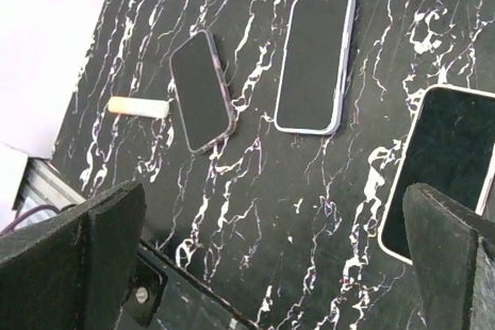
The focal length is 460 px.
Lateral shift needed to align the end effector with the phone case at (328, 130), in cm? Round it.

4 centimetres to the right

Find the distance between the phone case at (328, 130) and the camera. (Unit: cm) Round it.

about 45 centimetres

